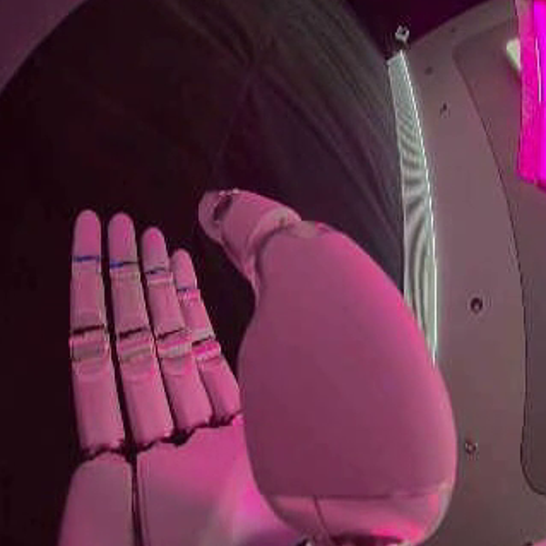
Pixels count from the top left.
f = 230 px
Q: quick q: the spot at pixel (278,166) under 2 m from the cam? Write 1 for yes and 0 for no.
A: 1
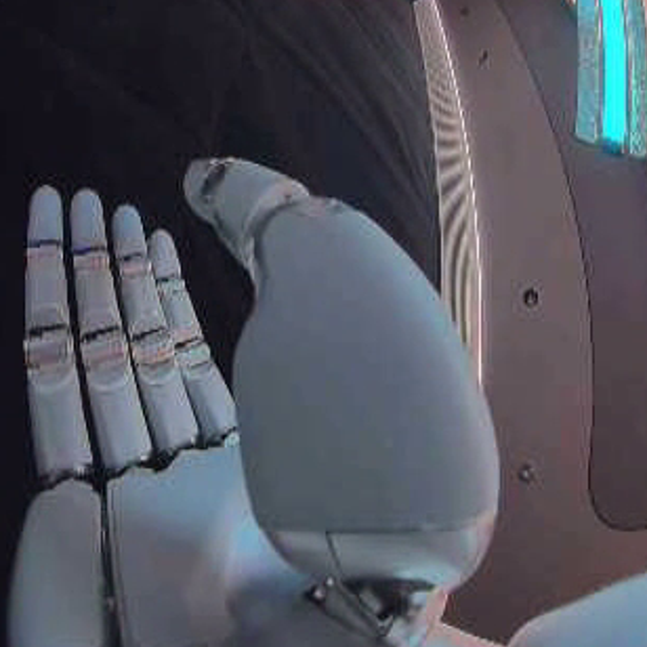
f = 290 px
Q: quick q: the spot at pixel (419,64) under 4.2 m from the cam? Write 1 for yes and 0 for no.
A: 1
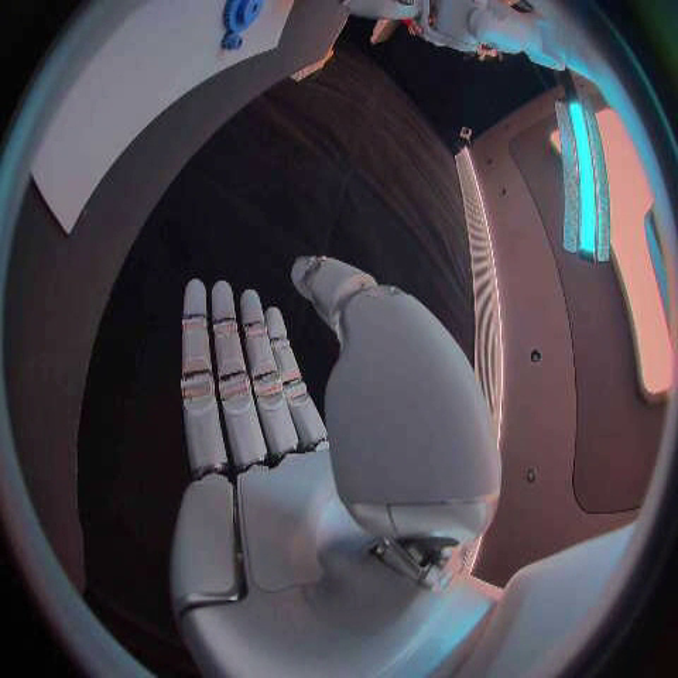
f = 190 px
Q: quick q: the spot at pixel (497,339) under 0.5 m from the cam? Write 1 for yes and 0 for no.
A: 0
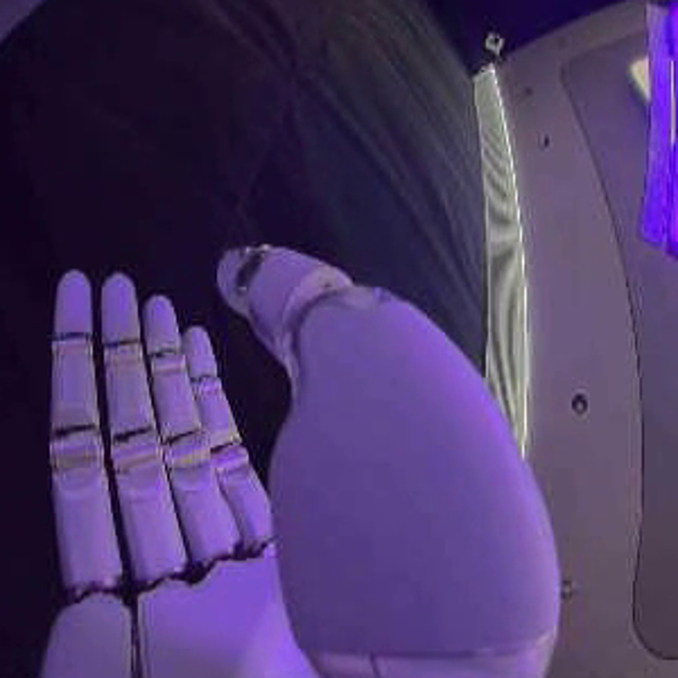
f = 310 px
Q: quick q: the spot at pixel (563,437) under 3 m from the cam? Write 1 for yes and 0 for no.
A: 1
